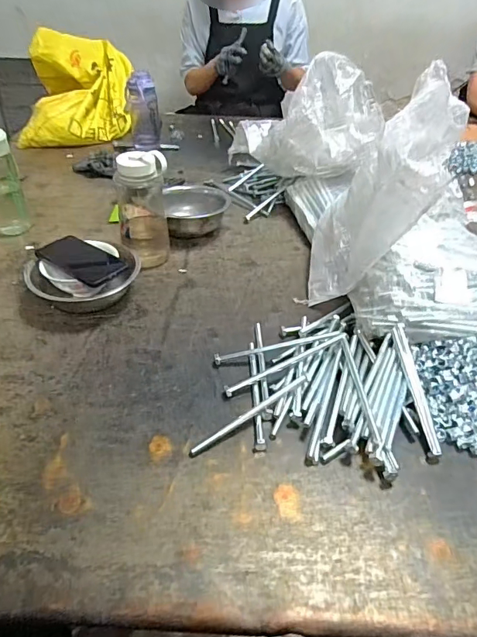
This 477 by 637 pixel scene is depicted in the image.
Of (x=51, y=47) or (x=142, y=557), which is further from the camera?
(x=51, y=47)

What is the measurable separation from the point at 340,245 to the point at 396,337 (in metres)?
0.198

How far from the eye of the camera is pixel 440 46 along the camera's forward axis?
6.758ft

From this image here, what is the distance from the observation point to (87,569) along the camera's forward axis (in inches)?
18.03

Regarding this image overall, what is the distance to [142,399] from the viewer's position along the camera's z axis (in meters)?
0.627

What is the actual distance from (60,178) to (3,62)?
171.7 centimetres

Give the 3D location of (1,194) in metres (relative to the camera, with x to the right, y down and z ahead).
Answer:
(-0.472, -0.246, 0.894)

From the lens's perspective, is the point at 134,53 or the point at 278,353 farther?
the point at 134,53

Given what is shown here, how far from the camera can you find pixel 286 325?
74.7 cm

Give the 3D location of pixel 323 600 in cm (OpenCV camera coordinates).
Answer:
(8.3, 27.6, 43.9)

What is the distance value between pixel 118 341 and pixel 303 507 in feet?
1.227

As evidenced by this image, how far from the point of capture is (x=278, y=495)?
20.56 inches

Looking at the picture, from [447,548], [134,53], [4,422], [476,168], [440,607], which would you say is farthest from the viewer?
[134,53]

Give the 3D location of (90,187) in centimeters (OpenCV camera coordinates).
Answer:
(-36.7, -32.3, 111.1)

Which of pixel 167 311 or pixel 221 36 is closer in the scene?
pixel 167 311

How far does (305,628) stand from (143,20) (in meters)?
2.570

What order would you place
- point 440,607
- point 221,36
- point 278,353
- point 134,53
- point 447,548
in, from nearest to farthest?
1. point 440,607
2. point 447,548
3. point 278,353
4. point 221,36
5. point 134,53

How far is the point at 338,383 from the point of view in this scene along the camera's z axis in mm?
636

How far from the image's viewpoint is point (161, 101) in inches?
94.71

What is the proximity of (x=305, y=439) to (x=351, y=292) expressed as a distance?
0.904ft

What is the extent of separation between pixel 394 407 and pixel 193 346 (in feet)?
1.012

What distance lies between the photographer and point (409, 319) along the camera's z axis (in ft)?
2.210

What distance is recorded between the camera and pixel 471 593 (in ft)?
1.461
